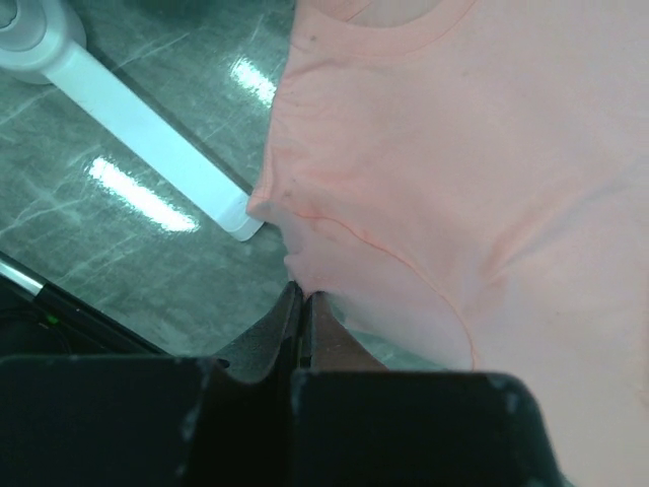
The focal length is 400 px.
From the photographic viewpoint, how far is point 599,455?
1.293 ft

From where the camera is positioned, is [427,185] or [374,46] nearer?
[374,46]

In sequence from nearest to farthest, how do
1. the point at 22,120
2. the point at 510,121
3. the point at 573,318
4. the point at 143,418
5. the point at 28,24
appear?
1. the point at 143,418
2. the point at 28,24
3. the point at 22,120
4. the point at 510,121
5. the point at 573,318

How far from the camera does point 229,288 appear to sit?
0.308 metres

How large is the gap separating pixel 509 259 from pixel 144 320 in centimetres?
30.2

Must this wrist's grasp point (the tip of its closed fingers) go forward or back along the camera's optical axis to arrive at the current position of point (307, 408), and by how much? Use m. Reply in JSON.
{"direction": "back", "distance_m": 0.117}

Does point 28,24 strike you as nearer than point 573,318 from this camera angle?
Yes

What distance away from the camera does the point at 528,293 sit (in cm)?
34.6

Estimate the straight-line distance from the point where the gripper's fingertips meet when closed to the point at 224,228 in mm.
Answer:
140

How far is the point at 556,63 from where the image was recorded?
1.023 feet

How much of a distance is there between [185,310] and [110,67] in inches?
7.08

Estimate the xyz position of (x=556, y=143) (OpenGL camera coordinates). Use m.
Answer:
(0.193, 0.085, -0.326)

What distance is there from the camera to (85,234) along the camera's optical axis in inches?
11.20

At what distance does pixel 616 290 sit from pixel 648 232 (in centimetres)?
5.9

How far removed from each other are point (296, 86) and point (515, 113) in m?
0.176

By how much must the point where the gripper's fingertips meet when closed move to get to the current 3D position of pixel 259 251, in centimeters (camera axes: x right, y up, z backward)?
(-4.3, 1.4, -15.6)

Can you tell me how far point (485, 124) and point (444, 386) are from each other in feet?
1.061

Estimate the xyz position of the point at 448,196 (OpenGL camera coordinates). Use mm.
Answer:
(103, 41, -324)

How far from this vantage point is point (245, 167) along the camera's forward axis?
0.292 meters

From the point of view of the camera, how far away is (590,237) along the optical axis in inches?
13.62

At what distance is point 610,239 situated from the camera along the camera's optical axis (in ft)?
1.147

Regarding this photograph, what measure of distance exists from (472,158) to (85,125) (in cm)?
28.8

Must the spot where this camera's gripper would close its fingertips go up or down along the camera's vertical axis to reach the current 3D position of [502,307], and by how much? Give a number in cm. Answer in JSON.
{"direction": "down", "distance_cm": 3.6}

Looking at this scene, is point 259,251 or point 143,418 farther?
point 259,251

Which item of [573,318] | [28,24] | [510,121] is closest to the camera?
[28,24]

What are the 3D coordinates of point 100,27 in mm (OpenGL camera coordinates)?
(-148, 145, -261)

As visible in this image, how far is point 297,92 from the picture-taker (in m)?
0.288
